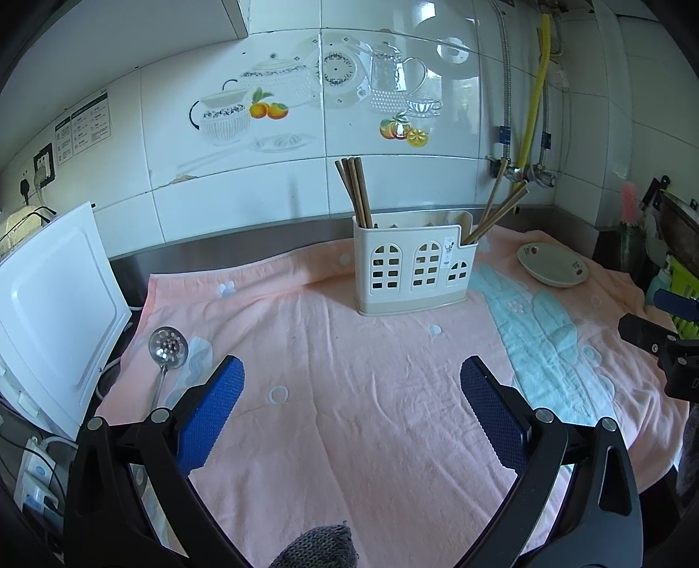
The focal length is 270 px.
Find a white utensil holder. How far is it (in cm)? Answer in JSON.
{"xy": [411, 263], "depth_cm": 37.6}
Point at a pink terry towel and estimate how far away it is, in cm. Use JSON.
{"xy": [377, 442], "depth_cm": 23.9}
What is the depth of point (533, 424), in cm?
6.1
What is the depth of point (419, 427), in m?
0.251
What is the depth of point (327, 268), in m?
0.488
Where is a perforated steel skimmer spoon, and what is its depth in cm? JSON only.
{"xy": [168, 348], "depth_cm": 31.2}
